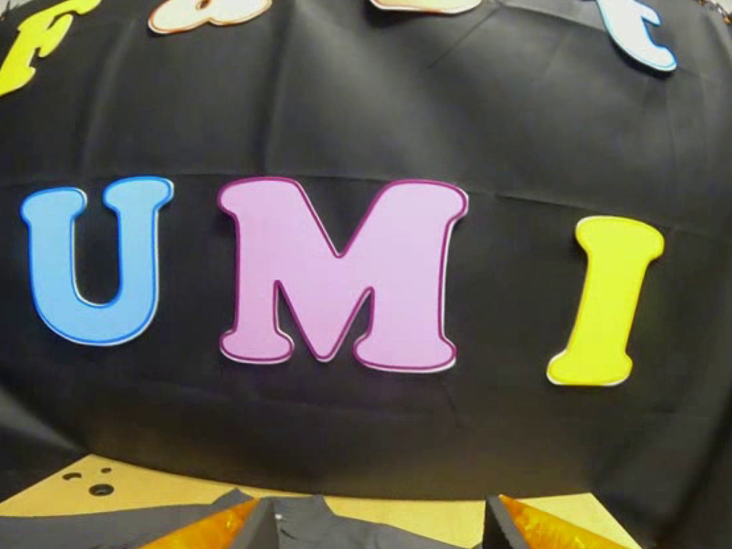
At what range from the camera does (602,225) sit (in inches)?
25.33

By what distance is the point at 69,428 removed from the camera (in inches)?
28.67

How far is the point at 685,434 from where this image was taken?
682mm

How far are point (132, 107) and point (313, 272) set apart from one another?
0.499 metres

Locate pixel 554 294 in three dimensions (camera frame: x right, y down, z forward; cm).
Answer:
(32.1, 3.3, 67.0)

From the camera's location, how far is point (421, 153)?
2.138ft

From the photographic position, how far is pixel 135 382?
2.332 ft

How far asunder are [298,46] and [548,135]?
45.6cm

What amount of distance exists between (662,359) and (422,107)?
2.270 ft

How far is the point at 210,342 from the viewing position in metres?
0.702

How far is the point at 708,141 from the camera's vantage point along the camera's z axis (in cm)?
59.9

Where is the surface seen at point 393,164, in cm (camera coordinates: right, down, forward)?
(4.3, -20.1, 65.6)

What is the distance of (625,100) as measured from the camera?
610 millimetres

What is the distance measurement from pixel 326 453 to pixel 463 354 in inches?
13.18

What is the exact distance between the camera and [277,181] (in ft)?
2.186

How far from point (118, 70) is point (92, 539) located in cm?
91.5

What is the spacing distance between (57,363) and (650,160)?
1254 mm

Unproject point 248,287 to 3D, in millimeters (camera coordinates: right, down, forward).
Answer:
(-195, 21, 685)
